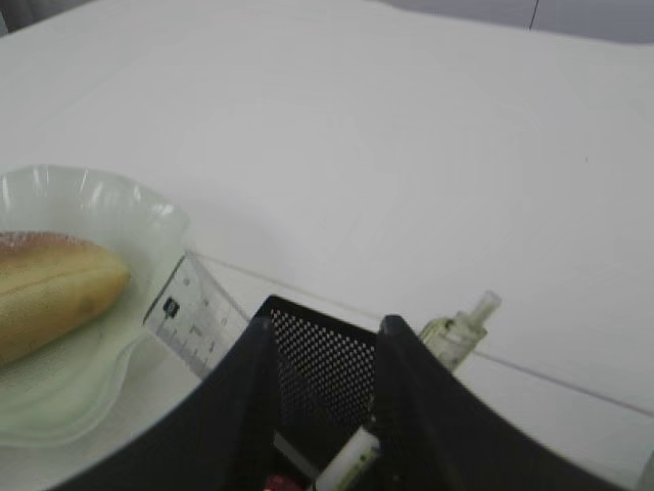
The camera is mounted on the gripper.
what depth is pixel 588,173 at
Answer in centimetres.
43.6
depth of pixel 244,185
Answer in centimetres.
42.0
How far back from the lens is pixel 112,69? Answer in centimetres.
58.8
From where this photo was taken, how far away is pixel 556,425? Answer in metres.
0.264
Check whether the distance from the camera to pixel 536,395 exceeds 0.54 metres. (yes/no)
No
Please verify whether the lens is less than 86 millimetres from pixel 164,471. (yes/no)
Yes
